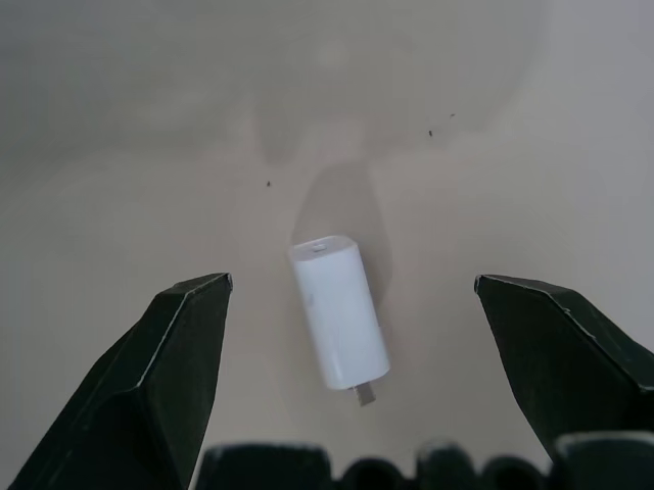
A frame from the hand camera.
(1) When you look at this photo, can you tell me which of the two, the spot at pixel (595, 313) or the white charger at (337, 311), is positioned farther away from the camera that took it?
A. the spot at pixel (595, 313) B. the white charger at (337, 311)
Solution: B
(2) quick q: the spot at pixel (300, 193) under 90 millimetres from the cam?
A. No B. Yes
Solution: A
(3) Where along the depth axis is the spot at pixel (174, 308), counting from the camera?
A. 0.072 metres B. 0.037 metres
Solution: A
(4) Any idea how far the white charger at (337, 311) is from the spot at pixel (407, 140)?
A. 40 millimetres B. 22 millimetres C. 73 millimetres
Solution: C
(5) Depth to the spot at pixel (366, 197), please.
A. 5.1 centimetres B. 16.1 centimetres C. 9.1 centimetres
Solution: B
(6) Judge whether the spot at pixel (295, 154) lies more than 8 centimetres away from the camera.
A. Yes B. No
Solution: A
